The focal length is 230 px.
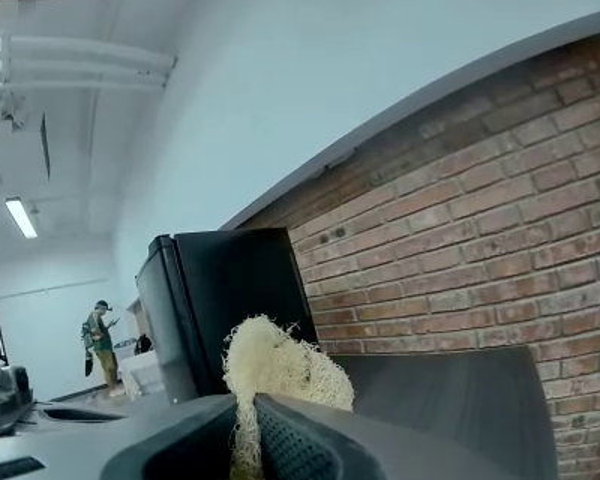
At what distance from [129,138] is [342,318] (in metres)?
2.748

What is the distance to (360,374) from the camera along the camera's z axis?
60.9 cm

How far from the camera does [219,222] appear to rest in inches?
41.27

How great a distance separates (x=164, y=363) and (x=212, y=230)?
0.726 meters

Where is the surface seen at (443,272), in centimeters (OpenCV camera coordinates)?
(41.1, 7.8, 61.4)

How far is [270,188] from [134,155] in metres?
2.177

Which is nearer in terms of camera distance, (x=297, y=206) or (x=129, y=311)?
(x=297, y=206)

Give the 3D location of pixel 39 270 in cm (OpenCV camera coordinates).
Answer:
(-418.1, 30.3, 217.7)

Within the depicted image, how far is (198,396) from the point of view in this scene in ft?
1.148

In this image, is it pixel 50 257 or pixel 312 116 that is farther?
pixel 50 257

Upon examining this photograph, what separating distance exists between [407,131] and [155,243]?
752mm

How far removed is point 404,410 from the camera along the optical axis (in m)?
0.383

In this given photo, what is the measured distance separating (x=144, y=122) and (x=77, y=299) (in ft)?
10.168

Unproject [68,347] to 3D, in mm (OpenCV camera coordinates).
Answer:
(-3595, 1579, 2115)

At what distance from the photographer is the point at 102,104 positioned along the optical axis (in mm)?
1492

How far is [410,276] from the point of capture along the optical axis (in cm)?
67.3

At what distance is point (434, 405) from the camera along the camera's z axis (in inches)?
14.49

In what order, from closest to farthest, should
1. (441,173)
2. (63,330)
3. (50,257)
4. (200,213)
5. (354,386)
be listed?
1. (354,386)
2. (441,173)
3. (200,213)
4. (63,330)
5. (50,257)

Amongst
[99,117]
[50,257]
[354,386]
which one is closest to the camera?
[354,386]

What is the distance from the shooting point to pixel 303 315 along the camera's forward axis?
620mm

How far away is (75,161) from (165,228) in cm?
181.8

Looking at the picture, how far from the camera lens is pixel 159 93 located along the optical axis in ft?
5.000
